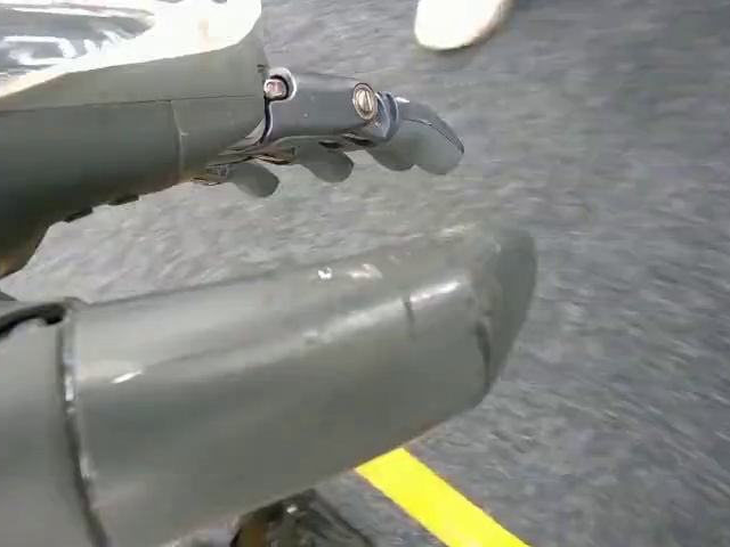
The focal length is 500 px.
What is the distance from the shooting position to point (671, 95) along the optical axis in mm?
690

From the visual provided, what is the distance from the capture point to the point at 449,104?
0.781m

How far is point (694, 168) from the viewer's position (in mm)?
662

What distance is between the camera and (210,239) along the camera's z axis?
0.843 m

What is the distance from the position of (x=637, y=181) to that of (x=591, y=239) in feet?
0.315

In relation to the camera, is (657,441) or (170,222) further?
(170,222)

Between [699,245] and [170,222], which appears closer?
[699,245]

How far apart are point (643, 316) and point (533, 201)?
20.3 cm

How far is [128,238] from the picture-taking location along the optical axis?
0.896 m

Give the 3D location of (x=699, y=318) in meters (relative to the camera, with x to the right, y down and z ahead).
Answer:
(0.401, 0.054, 0.625)

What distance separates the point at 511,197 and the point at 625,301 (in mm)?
200

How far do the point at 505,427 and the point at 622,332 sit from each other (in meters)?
0.189

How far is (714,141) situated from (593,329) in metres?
0.284

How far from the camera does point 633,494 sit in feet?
1.968

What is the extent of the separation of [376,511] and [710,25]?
78.7 cm

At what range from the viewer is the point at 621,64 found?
71.8 cm

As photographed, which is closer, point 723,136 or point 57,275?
point 723,136

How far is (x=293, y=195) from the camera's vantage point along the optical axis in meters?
0.814

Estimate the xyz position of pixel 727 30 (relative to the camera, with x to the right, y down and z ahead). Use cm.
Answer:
(47.2, -31.9, 68.5)

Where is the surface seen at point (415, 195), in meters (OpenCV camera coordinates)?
(0.075, -0.118, 0.760)

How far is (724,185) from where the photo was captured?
2.125 feet
